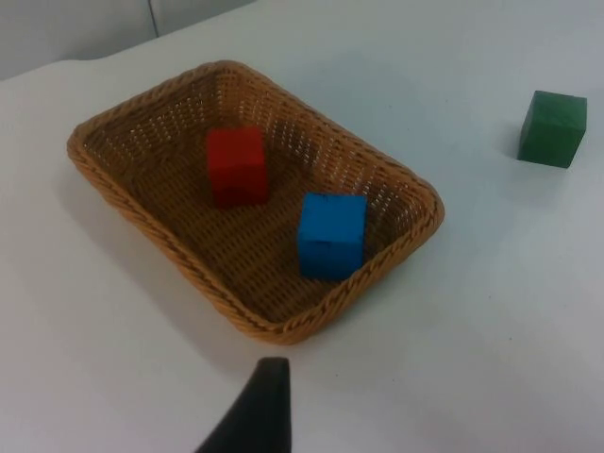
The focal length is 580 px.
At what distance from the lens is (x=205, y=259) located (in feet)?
1.590

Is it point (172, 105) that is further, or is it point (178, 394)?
point (172, 105)

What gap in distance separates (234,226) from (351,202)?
0.114 metres

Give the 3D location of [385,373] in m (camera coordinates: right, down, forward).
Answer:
(0.059, 0.101, 0.428)

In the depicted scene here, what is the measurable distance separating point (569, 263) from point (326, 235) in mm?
215

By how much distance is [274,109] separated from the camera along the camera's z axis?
550 millimetres

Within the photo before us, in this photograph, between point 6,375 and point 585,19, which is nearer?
point 6,375

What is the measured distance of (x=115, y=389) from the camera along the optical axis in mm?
422

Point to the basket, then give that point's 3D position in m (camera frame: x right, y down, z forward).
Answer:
(142, 222), at (-0.124, -0.011, 0.441)

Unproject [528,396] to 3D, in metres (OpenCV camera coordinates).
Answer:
(0.159, 0.114, 0.415)

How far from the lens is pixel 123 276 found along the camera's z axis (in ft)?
1.601

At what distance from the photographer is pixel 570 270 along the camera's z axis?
48.6 cm

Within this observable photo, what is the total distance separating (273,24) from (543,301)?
48.5 centimetres

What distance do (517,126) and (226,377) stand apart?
39.7 centimetres

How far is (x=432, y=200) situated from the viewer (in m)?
0.452

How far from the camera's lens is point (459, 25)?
73.8cm

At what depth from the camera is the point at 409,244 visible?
427mm

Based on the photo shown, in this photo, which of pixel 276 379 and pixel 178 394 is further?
pixel 178 394
